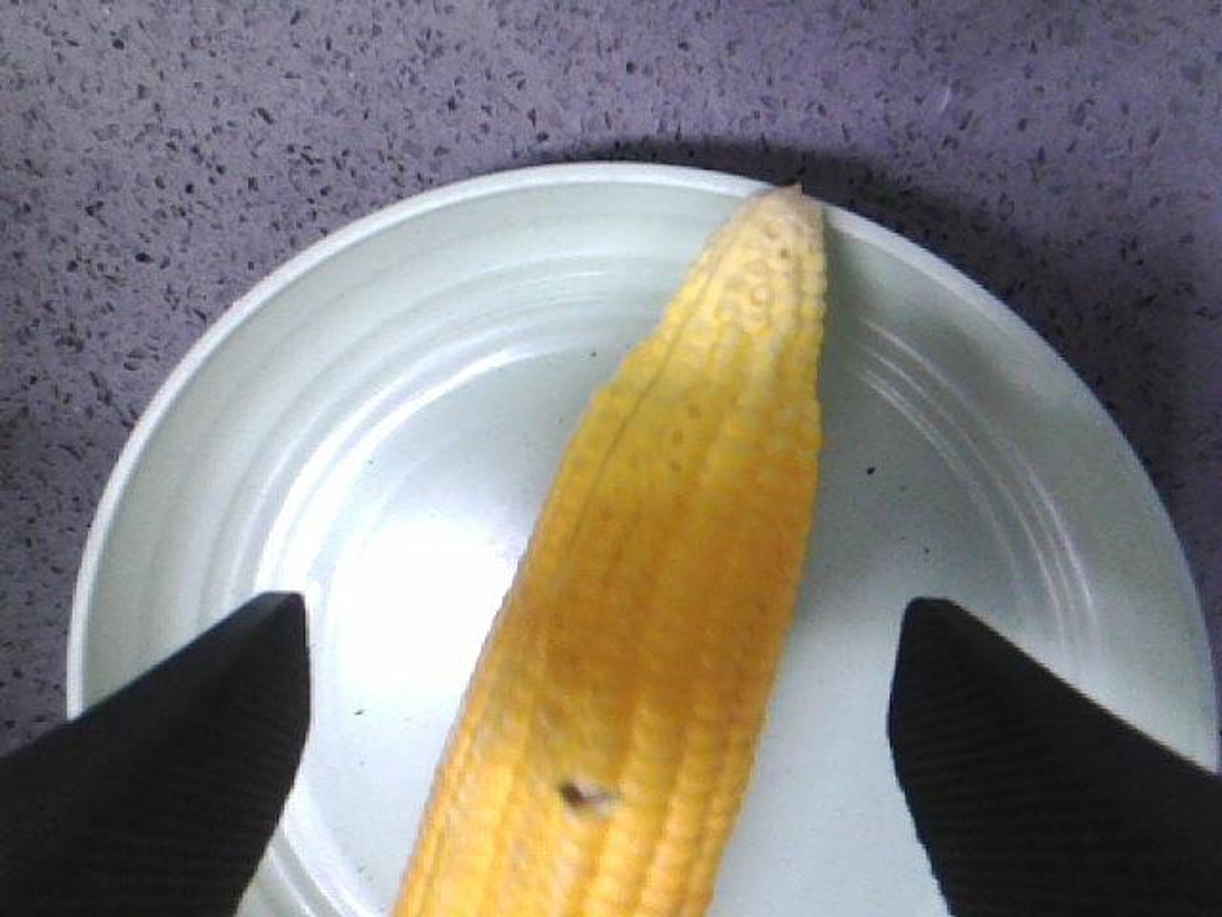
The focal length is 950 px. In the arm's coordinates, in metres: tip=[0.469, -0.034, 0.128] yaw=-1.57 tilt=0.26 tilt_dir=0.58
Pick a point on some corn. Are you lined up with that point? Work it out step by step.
Corn: pixel (596, 768)
Where the gripper would land: (627, 625)
Gap right in the picture ≈ -0.003 m
Gap up in the picture ≈ -0.021 m
Picture right, in the arm's axes = (cos(yaw), sin(yaw)) = (cos(-1.57), sin(-1.57)) = (0.001, -1.000)
Picture up, in the arm's axes = (-sin(yaw), cos(yaw)) = (1.000, 0.001)
Move = gap right × picture right + gap up × picture up = -0.003 × (0.001, -1.000) + (-0.021) × (1.000, 0.001) = (-0.021, 0.003) m
New position = tip + move = (0.469, -0.034) + (-0.021, 0.003) = (0.448, -0.031) m
Distance to move = √((-0.021)² + 0.003²) = 0.021 m
Lined up (within 0.02 m)? 0.021 ≥ 0.02, so no
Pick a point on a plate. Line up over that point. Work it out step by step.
Plate: pixel (354, 444)
Where the gripper would land: (627, 625)
Gap right in the picture ≈ -0.058 m
Gap up in the picture ≈ 0.016 m
Picture right, in the arm's axes = (cos(yaw), sin(yaw)) = (cos(-1.57), sin(-1.57)) = (0.001, -1.000)
Picture up, in the arm's axes = (-sin(yaw), cos(yaw)) = (1.000, 0.001)
Move = gap right × picture right + gap up × picture up = -0.058 × (0.001, -1.000) + 0.016 × (1.000, 0.001) = (0.016, 0.058) m
New position = tip + move = (0.469, -0.034) + (0.016, 0.058) = (0.485, 0.024) m
Distance to move = √(0.016² + 0.058²) = 0.060 m
Already lined up (within 0.02 m)? 0.060 ≥ 0.02, so no
